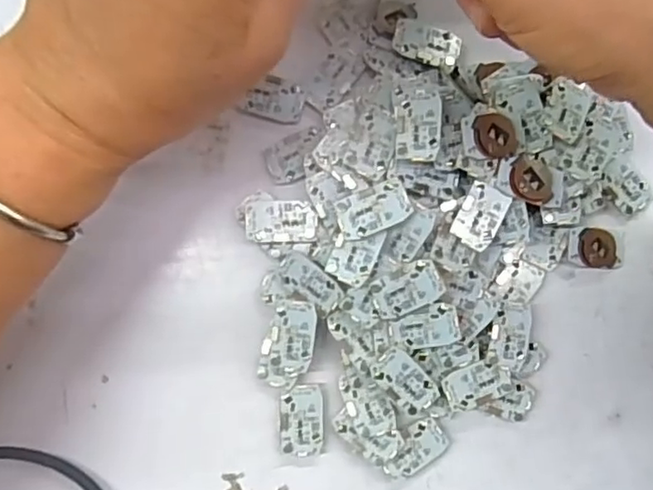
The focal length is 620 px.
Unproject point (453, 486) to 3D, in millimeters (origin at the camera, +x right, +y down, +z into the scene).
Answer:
(57, 108, 269)

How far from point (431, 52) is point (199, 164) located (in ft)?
0.372

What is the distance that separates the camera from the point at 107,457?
0.277 m

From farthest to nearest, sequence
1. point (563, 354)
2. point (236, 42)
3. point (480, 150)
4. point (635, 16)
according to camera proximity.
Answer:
point (563, 354), point (480, 150), point (236, 42), point (635, 16)

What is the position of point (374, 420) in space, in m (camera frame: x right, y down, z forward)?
(0.021, 0.076, 0.266)

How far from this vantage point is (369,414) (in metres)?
0.266

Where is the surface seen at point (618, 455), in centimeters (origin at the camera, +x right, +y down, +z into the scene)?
(13.4, 9.7, 26.7)

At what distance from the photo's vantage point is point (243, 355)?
0.277 metres

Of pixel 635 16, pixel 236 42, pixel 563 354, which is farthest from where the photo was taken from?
pixel 563 354

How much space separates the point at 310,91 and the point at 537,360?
0.515 feet

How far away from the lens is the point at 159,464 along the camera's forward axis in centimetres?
27.7

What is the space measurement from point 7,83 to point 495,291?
0.639 feet

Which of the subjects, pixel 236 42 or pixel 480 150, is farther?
pixel 480 150

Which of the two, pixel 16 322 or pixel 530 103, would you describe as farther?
pixel 16 322

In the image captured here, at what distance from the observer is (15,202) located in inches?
7.98

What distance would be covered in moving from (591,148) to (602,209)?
3.5 centimetres

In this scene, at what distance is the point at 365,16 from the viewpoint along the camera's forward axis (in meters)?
0.281

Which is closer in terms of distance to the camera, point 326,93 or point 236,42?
point 236,42

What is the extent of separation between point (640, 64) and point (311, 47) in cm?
15.3

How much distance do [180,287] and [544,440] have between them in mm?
177

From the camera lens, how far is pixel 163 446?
10.95 inches

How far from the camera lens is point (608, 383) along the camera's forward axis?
269 mm

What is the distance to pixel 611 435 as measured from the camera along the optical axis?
26.7 cm
